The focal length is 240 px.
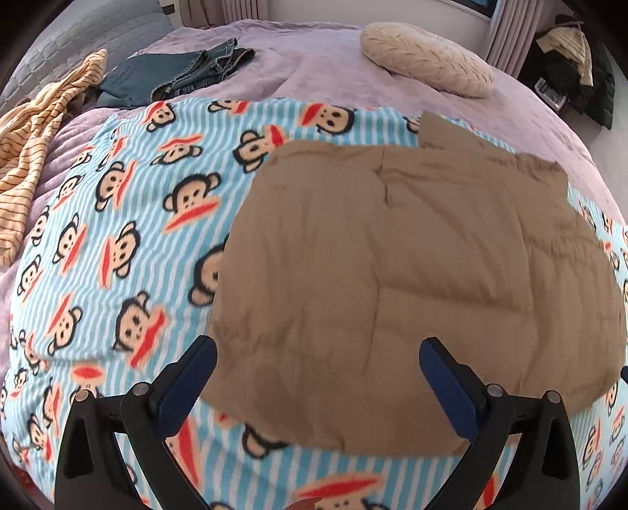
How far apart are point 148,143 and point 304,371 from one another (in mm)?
372

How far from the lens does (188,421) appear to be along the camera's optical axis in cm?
15.5

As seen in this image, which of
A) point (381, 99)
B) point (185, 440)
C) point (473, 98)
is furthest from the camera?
point (473, 98)

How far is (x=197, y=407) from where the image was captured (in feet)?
0.526

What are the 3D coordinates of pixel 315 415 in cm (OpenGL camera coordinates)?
(-0.1, -9.9, -14.2)

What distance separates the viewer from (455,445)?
12.2 centimetres

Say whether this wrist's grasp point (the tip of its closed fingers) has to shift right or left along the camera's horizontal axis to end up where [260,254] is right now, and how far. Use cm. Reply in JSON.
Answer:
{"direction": "left", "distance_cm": 4.1}

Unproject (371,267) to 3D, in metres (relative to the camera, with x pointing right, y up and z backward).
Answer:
(0.039, 0.000, -0.169)

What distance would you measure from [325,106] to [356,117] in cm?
4.5

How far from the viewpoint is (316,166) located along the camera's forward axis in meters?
0.202

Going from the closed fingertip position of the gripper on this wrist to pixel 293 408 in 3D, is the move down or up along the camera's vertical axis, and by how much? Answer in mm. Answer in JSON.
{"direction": "down", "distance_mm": 60}

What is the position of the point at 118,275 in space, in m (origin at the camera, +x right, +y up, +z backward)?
(-0.220, -0.008, -0.204)

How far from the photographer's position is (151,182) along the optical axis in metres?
0.242

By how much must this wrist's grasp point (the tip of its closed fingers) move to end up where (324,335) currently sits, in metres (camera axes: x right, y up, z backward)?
(0.005, -0.009, -0.024)

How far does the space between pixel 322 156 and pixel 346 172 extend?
0.032m

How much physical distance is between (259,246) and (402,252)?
106mm

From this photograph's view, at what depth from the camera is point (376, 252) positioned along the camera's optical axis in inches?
6.77

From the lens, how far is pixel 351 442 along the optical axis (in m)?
0.132

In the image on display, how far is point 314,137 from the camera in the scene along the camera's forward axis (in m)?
0.270

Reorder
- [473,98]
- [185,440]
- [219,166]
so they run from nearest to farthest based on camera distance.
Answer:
[185,440]
[219,166]
[473,98]

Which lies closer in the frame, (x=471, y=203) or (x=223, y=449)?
(x=223, y=449)

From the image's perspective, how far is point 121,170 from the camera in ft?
0.794

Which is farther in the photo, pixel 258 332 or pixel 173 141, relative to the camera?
pixel 173 141

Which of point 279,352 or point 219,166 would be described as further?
point 219,166

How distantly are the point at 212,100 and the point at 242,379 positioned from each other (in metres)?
0.396

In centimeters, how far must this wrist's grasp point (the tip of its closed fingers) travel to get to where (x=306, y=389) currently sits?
4.7

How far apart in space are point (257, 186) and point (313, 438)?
0.654ft
